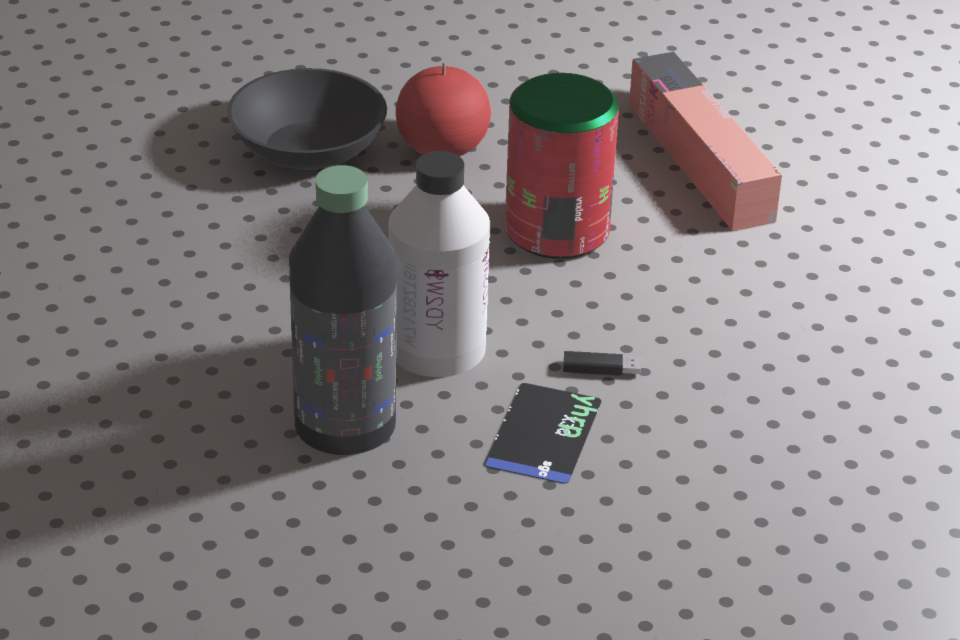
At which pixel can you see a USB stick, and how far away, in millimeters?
(600, 363), 1445 millimeters

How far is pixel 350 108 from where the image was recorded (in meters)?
1.673

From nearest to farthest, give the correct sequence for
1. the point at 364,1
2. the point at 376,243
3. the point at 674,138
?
the point at 376,243
the point at 674,138
the point at 364,1

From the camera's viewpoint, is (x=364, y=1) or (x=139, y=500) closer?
(x=139, y=500)

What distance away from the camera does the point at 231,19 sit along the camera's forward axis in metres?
1.806

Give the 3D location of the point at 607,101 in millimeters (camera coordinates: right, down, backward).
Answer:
(86, -147, -1510)

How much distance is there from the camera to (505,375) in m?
1.448

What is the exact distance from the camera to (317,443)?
54.37 inches

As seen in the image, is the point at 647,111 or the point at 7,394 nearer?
the point at 7,394

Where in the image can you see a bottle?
(343, 321)

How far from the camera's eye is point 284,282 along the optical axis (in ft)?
4.996

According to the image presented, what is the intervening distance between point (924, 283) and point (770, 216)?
12.1cm

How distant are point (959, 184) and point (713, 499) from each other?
1.341 ft

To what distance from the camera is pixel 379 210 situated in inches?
62.77

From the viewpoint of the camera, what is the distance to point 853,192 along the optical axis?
1.627m

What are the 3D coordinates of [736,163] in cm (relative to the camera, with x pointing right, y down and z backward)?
(18.1, -11.0, -157.8)

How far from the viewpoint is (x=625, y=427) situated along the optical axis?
1.409 meters

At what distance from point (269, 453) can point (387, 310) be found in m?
0.125

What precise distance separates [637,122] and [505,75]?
11.9 centimetres
